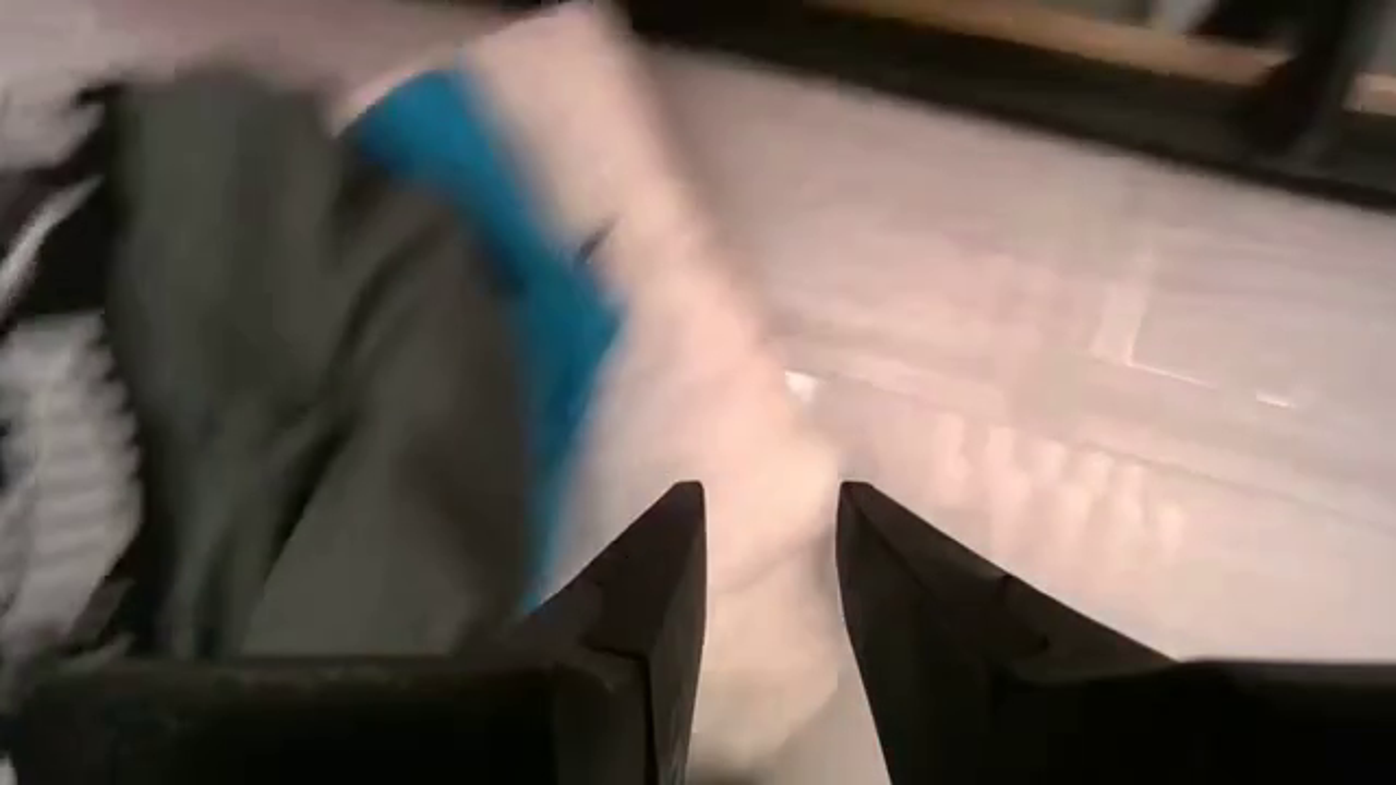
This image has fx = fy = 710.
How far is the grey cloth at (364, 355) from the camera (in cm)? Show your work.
Real size ≈ 12.5 cm
Edges: (130, 387), (509, 336)
Size in the image = √((509 − 130)² + (387 − 336)²) = 382 px
Distance from the camera = focal length × real size / size in the image = 710 × 12.5 / 382 = 23.2 cm
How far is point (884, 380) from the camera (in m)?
0.230
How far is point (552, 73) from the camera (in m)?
0.235
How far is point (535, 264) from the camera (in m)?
0.223
